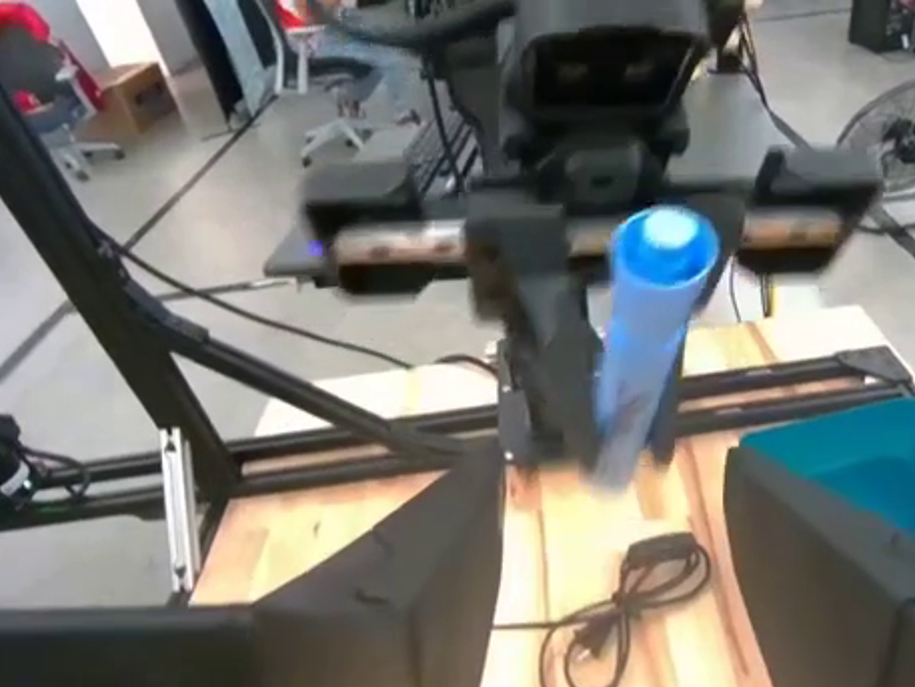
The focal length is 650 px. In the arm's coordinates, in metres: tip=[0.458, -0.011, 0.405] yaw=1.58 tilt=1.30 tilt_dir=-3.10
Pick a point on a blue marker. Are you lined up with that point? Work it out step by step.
Blue marker: at (663, 241)
Spot straight below the gripper: below the image
Error right in the image ≈ 0.012 m
Error up in the image ≈ 0.037 m
Image right, in the arm's axes = (cos(yaw), sin(yaw)) = (cos(1.58), sin(1.58)) = (-0.009, 1.000)
Image up, in the arm's axes = (-sin(yaw), cos(yaw)) = (-1.000, -0.009)
Move = error right * image right + error up * image up = 0.012 * (-0.009, 1.000) + 0.037 * (-1.000, -0.009) = (-0.037, 0.012) m
Target = tip + move = (0.458, -0.011) + (-0.037, 0.012) = (0.421, 0.001) m
Length of the move = sqrt((-0.037)^2 + 0.012^2) = 0.039 m
Lined up (within 0.02 m)? 0.039 >= 0.02, so no
